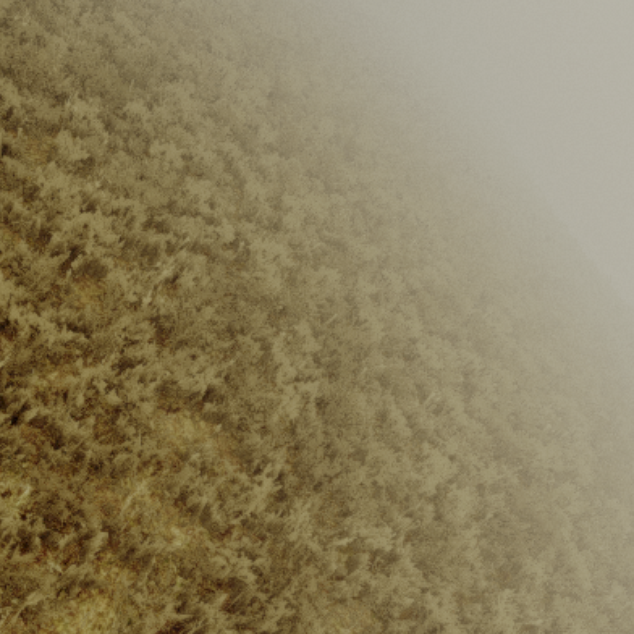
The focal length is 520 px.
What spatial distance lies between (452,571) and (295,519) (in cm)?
234

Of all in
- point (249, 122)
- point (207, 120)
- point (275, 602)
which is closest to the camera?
point (275, 602)

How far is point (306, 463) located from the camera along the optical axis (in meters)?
5.97

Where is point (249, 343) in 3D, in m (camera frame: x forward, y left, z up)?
(6.28, 0.81, -0.30)

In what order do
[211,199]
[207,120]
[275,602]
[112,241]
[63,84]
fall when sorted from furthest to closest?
[207,120]
[211,199]
[63,84]
[112,241]
[275,602]

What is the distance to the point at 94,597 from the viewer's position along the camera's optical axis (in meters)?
3.92

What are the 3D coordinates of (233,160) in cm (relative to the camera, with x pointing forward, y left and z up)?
(948, 155, 293)

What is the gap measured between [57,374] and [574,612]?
7.29 m

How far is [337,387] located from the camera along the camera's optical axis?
22.1 feet

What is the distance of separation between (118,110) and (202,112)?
2.41 metres

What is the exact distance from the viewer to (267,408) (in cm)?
580

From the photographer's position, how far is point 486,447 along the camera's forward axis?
341 inches

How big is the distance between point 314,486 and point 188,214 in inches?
166

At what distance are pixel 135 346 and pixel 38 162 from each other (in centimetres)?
283

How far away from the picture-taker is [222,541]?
4.87 meters

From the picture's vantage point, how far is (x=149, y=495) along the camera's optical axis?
4.67 m

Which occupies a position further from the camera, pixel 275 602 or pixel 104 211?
pixel 104 211

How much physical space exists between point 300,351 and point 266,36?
13626 mm

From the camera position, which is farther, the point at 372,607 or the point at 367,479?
the point at 367,479

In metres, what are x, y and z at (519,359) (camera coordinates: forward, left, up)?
(12.16, -4.74, -0.97)

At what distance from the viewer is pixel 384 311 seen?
9165 millimetres

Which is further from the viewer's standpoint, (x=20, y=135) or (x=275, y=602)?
(x=20, y=135)
